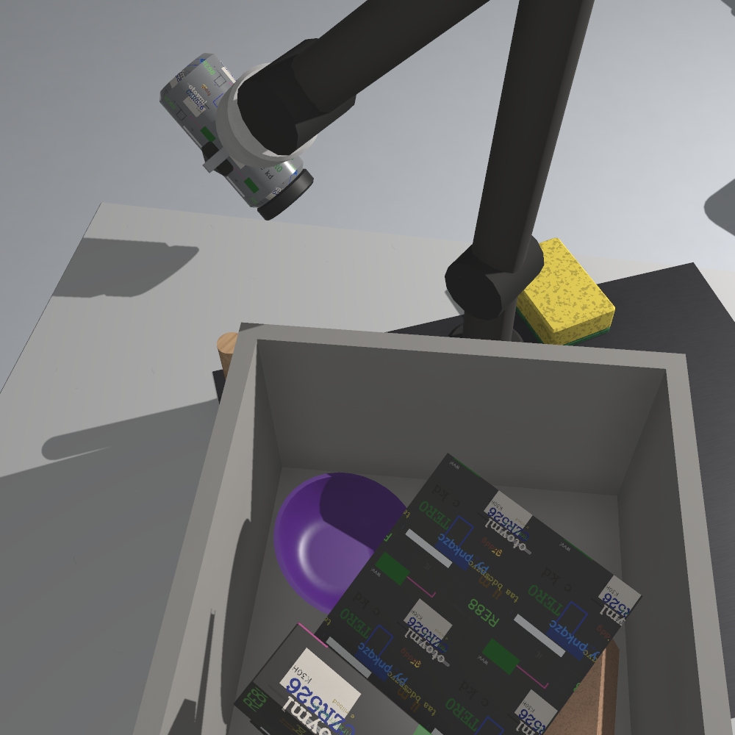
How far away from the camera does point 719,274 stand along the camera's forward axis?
2.857 feet

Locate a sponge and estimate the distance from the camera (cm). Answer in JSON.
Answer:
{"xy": [564, 300], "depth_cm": 81.1}

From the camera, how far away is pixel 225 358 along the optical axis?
0.73 m

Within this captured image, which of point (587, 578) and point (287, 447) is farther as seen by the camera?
point (287, 447)

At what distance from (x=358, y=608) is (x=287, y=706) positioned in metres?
0.07

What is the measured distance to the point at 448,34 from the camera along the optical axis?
2.31 m

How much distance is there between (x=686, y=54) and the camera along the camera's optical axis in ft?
7.30

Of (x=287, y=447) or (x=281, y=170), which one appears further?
(x=281, y=170)

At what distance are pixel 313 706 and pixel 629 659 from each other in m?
0.27

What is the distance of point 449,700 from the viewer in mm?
491

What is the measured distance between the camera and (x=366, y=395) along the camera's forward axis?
65.4cm

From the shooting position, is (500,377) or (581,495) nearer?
(500,377)

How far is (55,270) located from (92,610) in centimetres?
128.7

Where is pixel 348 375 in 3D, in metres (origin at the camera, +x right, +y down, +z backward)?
(-0.014, 0.005, -0.637)

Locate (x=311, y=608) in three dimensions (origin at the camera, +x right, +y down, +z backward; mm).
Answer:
(-42, 180, -673)

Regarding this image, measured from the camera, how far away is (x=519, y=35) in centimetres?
52.3

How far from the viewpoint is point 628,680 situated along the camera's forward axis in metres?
0.63

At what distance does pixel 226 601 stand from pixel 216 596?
0.03 meters
